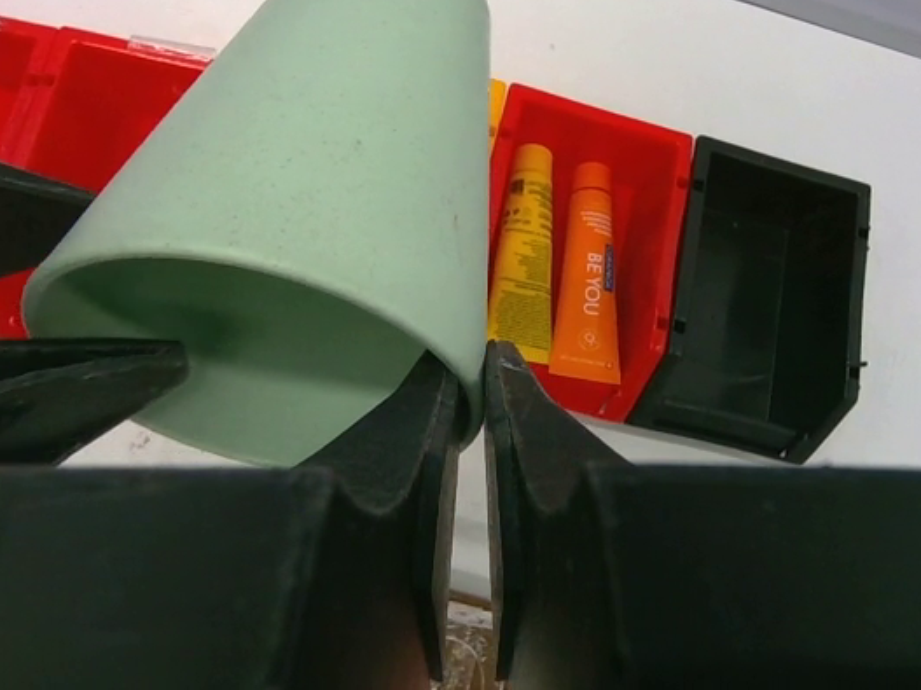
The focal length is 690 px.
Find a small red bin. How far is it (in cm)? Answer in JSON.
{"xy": [670, 184], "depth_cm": 42.4}
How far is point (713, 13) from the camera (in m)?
0.55
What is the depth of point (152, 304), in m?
0.16
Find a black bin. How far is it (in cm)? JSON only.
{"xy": [768, 289], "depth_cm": 49.2}
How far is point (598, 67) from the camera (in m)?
0.52
